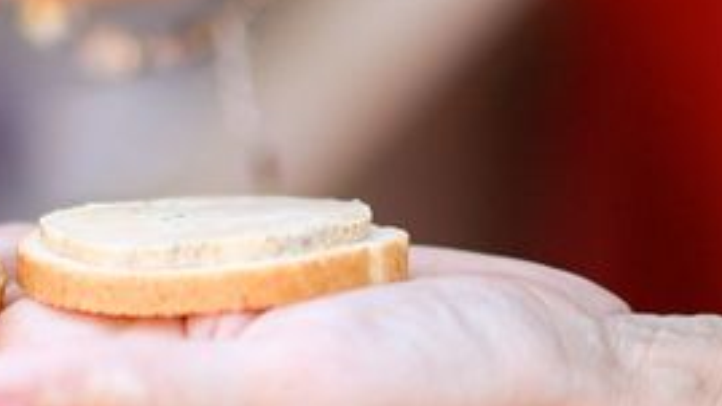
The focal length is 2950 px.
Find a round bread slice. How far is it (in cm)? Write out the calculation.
Pixel: (205, 254)
Edges: (20, 264), (409, 246)
Span in pixels = sqrt((409 - 20)^2 + (264 - 246)^2) = 389 px
Actual span ≈ 6.0 cm
Distance from the camera = focal length * actual span / span in pixels = 2950 * 6.0 / 389 = 45.5 cm
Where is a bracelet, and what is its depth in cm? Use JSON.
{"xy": [213, 12], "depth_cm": 61.5}
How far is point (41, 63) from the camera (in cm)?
81.7
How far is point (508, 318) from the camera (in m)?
0.422
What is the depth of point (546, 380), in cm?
41.6
